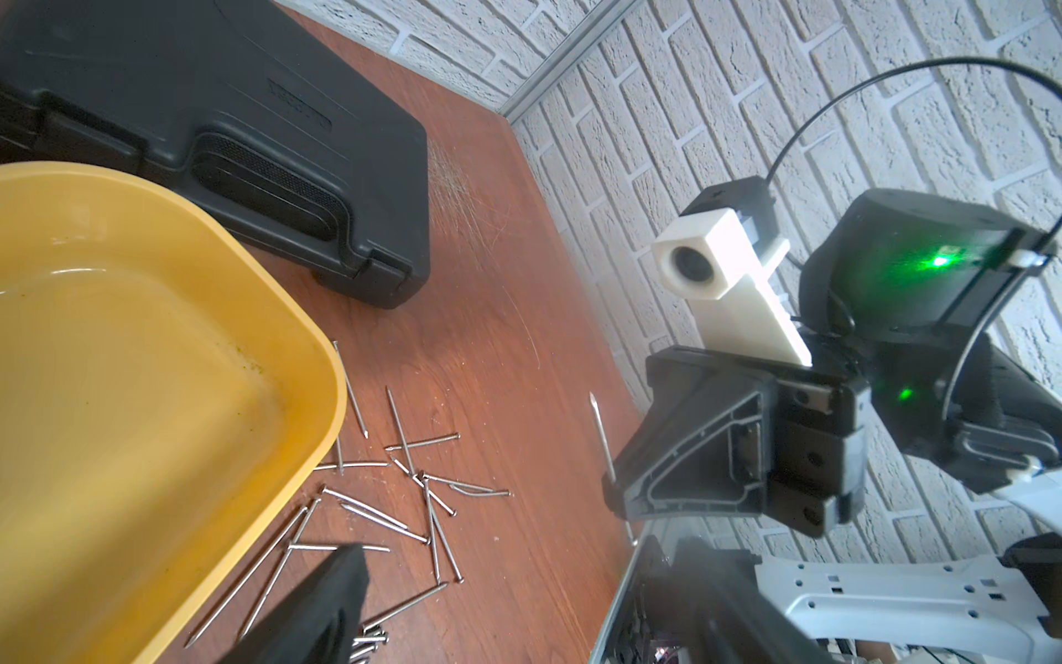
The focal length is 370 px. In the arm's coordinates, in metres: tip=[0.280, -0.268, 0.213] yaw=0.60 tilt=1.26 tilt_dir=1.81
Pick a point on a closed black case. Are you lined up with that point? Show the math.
Closed black case: at (241, 114)
Spot straight below the gripper: (258, 596)
Gap right in the image ≈ -0.116 m
Gap up in the image ≈ 0.225 m
Image right, in the arm's axes = (cos(yaw), sin(yaw)) = (cos(0.60), sin(0.60)) = (0.825, 0.565)
Image up, in the arm's axes = (-sin(yaw), cos(yaw)) = (-0.565, 0.825)
Move = gap right × image right + gap up × image up = -0.116 × (0.825, 0.565) + 0.225 × (-0.565, 0.825) = (-0.223, 0.120) m
Goal = tip + move = (0.280, -0.268) + (-0.223, 0.120) = (0.057, -0.148) m
Length of the move = √((-0.223)² + 0.120²) = 0.253 m
Lined up (within 0.02 m)? 0.253 ≥ 0.02, so no
